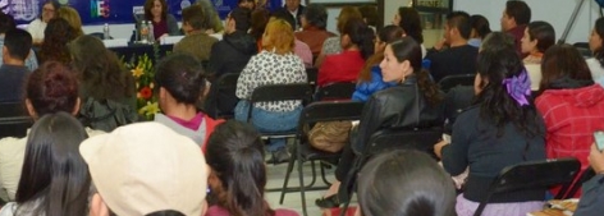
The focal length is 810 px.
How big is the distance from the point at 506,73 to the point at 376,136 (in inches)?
28.7

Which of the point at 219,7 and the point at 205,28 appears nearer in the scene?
the point at 205,28

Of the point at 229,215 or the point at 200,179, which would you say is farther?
the point at 229,215

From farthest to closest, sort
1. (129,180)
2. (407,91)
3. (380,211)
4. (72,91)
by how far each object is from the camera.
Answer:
(407,91), (72,91), (380,211), (129,180)

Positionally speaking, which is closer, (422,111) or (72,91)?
(72,91)

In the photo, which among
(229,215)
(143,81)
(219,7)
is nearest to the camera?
(229,215)

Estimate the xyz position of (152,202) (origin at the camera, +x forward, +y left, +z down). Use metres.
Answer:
(1.20, 0.22, 0.14)

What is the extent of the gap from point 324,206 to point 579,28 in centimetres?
421

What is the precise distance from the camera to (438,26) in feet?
29.6

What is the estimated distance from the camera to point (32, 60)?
5444mm

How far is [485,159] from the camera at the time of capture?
10.5 feet

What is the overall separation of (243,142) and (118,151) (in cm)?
102

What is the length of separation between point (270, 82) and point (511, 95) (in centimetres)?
187

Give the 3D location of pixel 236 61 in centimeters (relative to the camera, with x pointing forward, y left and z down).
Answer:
(547, 45, -31)

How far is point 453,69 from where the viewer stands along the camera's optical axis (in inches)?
209

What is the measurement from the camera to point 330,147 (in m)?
4.47

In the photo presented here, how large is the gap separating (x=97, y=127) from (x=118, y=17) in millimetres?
5887

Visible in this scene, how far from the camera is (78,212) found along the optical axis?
1.98 metres

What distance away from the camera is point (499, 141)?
10.4 ft

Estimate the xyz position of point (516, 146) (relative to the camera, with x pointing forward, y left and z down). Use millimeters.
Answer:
(3174, -806, 145)

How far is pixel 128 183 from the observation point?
47.2 inches

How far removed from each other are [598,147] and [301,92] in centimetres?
217

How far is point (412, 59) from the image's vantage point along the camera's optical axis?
3.89m
